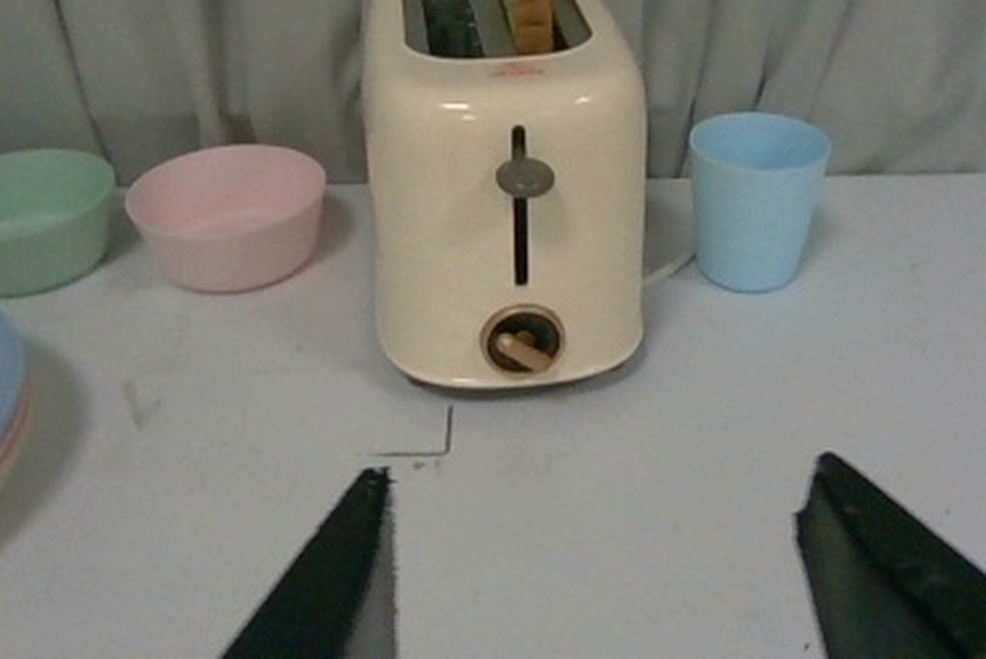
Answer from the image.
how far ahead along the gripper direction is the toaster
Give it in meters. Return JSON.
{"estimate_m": 0.334}
